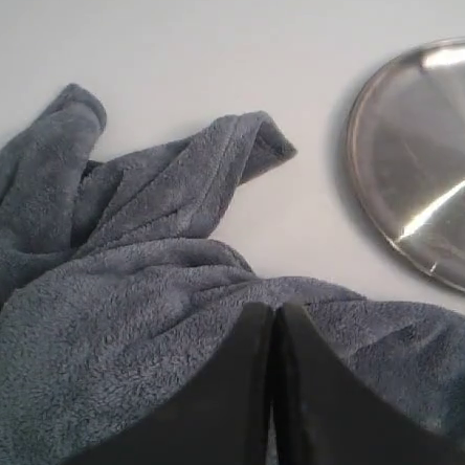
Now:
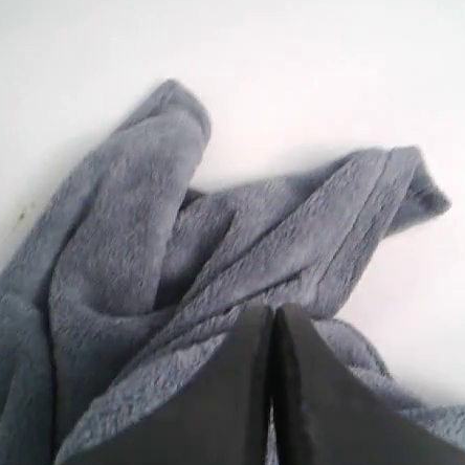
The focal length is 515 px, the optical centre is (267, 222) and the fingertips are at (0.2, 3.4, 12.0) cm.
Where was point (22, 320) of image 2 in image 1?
out of view
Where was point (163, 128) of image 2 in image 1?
[64, 118]
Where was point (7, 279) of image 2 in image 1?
out of view
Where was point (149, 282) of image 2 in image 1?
[62, 228]
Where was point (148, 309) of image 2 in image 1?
[64, 247]
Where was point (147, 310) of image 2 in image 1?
[63, 248]
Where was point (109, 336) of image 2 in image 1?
[34, 266]
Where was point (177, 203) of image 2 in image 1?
[79, 171]
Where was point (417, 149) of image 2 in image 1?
[263, 112]
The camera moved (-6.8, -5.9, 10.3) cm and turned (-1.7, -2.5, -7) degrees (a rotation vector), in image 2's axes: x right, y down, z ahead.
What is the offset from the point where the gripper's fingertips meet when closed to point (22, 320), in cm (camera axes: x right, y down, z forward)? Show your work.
In image 1: out of view, so can't triangulate
Estimated depth ≈ 27.9 cm
Right of the camera ≈ -13.1 cm
Down from the camera ≈ 5.3 cm
From the fingertips = (right, down, depth) - fingertips = (-13.1, 5.3, 27.9) - (0.2, 3.4, 12.0) = (-13.3, 1.9, 15.9) cm
If I closed now, would that point be between the fingertips? no
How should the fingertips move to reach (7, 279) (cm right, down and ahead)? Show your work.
In image 1: out of view, so can't triangulate
Estimated depth ≈ 28.8 cm
Right of the camera ≈ -14.4 cm
Down from the camera ≈ 3.1 cm
From the fingertips = (right, down, depth) - fingertips = (-14.4, 3.1, 28.8) - (0.2, 3.4, 12.0) = (-14.6, -0.3, 16.8) cm
If I closed now, would that point be between the fingertips? no
